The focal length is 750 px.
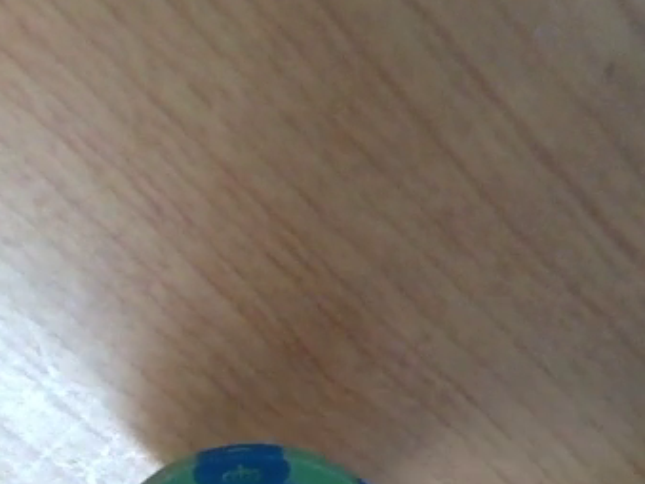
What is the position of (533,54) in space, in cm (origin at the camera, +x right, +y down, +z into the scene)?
(2.7, -2.4, 10.0)

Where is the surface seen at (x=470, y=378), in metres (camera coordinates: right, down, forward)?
(0.022, 0.020, 0.111)

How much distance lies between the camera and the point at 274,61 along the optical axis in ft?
0.32

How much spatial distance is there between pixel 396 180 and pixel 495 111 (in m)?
0.01

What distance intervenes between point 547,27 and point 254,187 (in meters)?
0.04

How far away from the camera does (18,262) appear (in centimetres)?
10.0

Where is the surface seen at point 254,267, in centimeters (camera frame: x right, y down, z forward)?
(-1.0, 0.4, 10.4)

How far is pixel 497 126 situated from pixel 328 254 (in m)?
0.03

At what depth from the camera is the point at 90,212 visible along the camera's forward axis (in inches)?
3.91

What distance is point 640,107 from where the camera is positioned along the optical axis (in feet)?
0.34

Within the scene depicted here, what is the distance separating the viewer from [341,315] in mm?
107

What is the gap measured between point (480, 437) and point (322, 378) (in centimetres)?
2.6

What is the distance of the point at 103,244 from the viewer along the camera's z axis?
101 millimetres

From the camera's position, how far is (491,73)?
0.328 feet

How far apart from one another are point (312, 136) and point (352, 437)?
0.149 ft

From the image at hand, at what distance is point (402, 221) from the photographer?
0.10 m

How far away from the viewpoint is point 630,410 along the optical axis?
0.12 m

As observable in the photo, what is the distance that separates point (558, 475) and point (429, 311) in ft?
0.11
